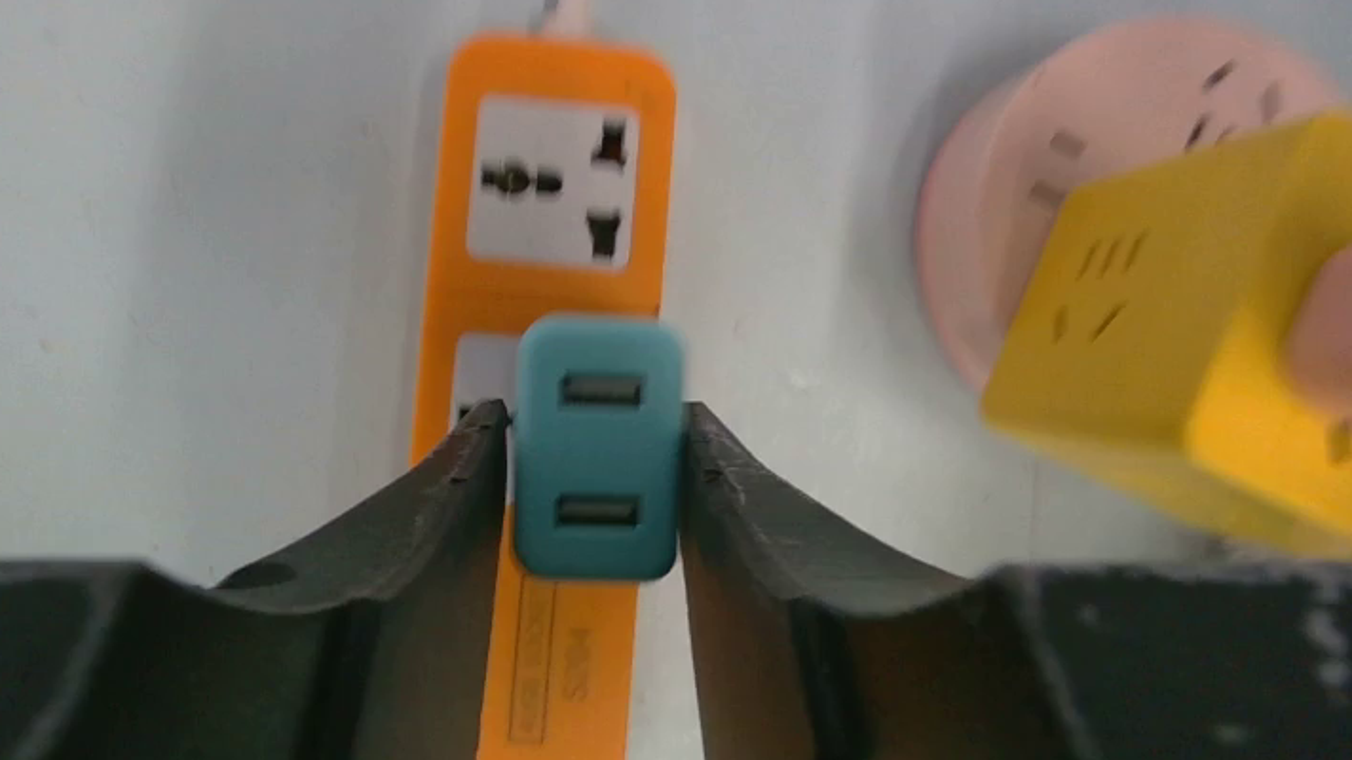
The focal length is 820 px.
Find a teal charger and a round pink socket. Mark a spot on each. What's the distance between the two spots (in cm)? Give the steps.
Teal charger: at (597, 426), depth ≈ 12.3 cm
Round pink socket: at (1166, 84), depth ≈ 18.2 cm
Offset across the image ≈ 14.5 cm
Depth offset = 18.2 - 12.3 = 5.9 cm
Straight-line distance = √(offset across the image² + depth offset²) = √(14.5² + 5.9²) = 15.7 cm
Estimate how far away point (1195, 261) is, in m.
0.13
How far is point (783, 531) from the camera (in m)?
0.09
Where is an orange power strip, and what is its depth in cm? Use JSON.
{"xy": [563, 105], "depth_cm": 17.0}
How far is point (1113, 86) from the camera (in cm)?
18.1
